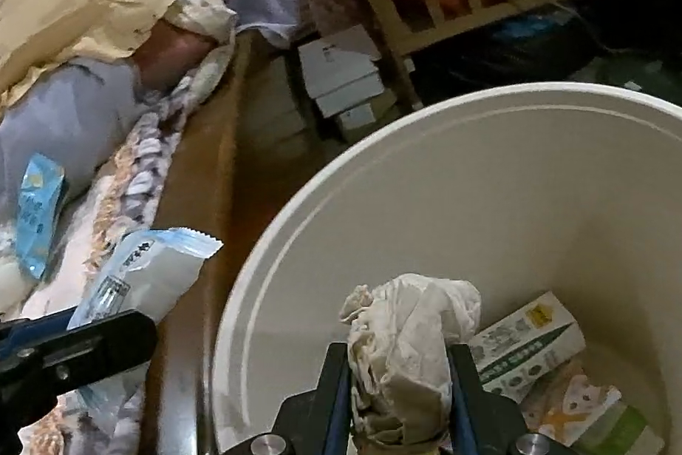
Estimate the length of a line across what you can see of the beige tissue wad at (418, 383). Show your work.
True size ~ 4.7 cm
Edges: (406, 273), (426, 454)
Size in the image = sqrt((426 - 406)**2 + (454 - 273)**2) = 182 px
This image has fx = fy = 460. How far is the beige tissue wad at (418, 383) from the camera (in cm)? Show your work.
Depth = focal length * true size / size in the image = 460 * 4.7 / 182 = 11.9 cm
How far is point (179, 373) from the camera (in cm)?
20.4
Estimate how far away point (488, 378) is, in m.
0.33
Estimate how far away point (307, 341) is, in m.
0.25
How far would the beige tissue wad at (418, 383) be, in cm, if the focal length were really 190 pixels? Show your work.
Depth = focal length * true size / size in the image = 190 * 4.7 / 182 = 4.9 cm
